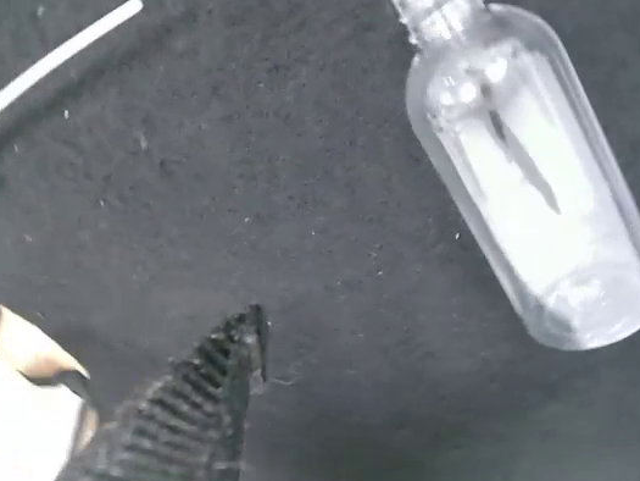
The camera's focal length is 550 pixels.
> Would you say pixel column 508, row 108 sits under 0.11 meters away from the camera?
No
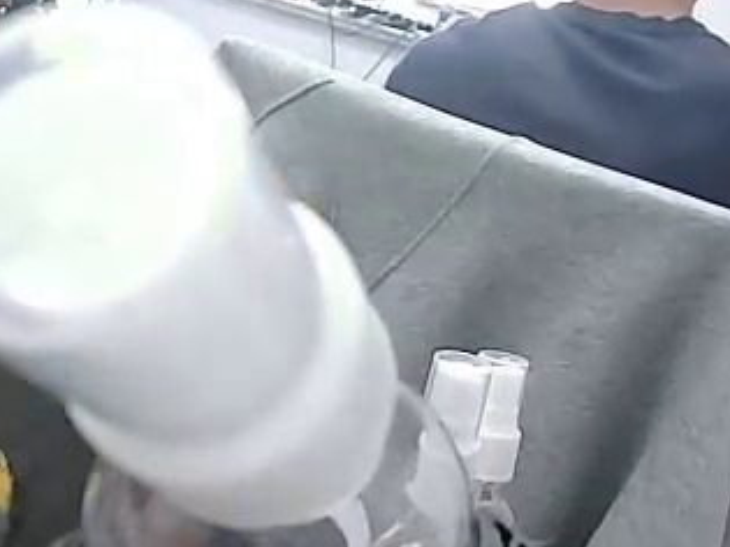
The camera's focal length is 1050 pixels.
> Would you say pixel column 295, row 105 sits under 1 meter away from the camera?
Yes
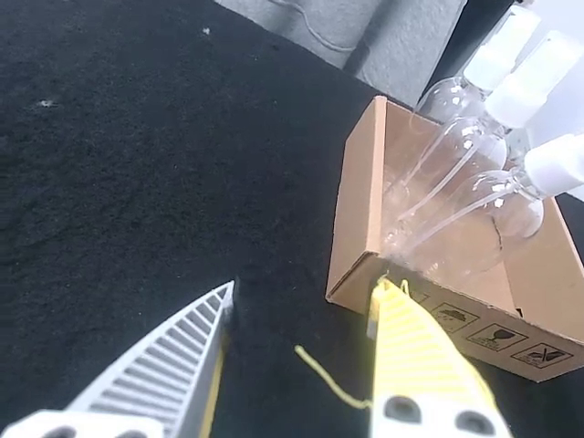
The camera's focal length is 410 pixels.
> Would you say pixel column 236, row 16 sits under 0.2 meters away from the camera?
No
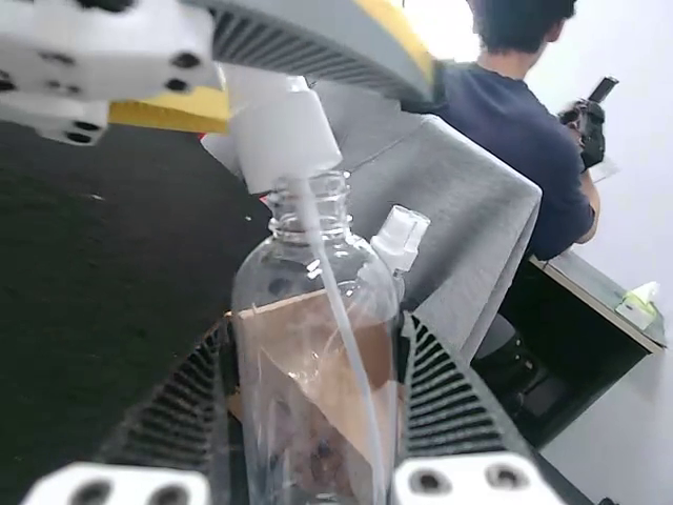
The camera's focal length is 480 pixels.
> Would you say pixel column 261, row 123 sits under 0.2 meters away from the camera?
Yes
